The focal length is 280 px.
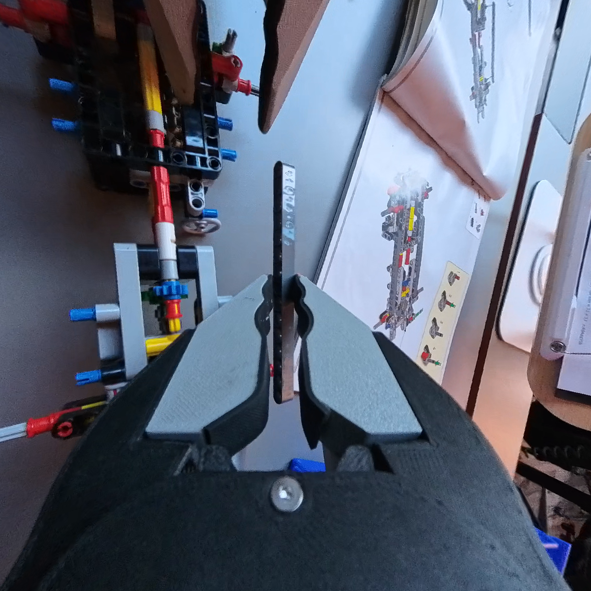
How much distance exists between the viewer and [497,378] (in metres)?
0.381

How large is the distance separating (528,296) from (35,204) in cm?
52.6

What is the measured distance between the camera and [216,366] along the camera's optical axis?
0.080m

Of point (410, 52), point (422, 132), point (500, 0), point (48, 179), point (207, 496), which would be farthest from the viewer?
point (500, 0)

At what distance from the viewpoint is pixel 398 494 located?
50mm

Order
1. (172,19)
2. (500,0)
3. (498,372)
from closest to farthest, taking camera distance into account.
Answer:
(172,19) < (500,0) < (498,372)

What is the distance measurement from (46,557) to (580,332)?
0.402 metres

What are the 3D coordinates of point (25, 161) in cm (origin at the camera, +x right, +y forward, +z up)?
(-13.5, 13.4, 6.7)

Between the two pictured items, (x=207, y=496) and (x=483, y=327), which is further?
(x=483, y=327)

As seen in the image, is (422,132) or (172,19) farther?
(422,132)

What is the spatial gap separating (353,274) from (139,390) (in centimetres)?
19.6

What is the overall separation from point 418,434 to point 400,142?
261 mm

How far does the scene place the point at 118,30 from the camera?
119 millimetres

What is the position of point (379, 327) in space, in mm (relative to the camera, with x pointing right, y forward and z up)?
(78, 260, -30)

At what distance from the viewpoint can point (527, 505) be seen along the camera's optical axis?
1896mm

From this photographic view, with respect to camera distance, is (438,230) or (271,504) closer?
(271,504)

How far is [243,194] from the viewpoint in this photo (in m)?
0.191

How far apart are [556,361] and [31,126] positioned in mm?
455

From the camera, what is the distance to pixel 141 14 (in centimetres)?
11.9

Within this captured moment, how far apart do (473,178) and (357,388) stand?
1.055 feet

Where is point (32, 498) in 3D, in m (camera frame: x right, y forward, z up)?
(-0.145, 0.143, -0.112)

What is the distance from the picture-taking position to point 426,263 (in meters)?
0.283

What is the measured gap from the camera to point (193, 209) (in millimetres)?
135
